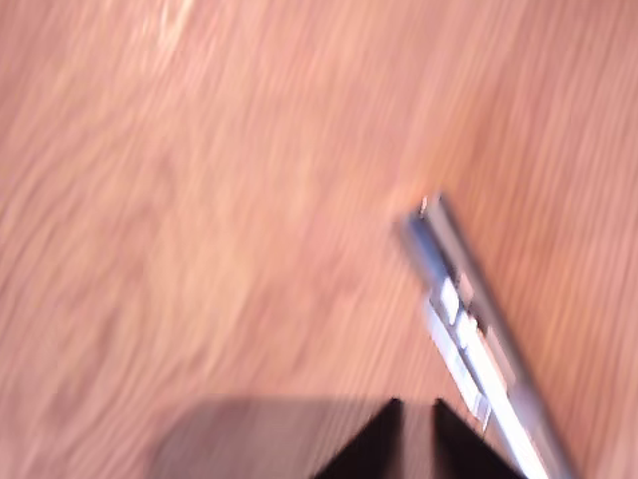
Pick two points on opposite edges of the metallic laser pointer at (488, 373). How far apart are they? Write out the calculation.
Actual size ≈ 2.0 cm
Edge pixels: (459, 387), (520, 358)
Apparent size = √((520 − 459)² + (387 − 358)²) = 68 px
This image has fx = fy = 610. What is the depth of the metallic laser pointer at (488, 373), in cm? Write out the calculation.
Distance = focal length × actual size ÷ apparent size = 610 × 2.0 ÷ 68 = 17.9 cm
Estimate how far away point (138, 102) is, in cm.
15.7
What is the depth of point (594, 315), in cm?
19.3
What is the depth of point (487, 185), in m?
0.18
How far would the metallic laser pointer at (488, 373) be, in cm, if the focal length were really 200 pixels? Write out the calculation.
Distance = focal length × actual size ÷ apparent size = 200 × 2.0 ÷ 68 = 5.9 cm
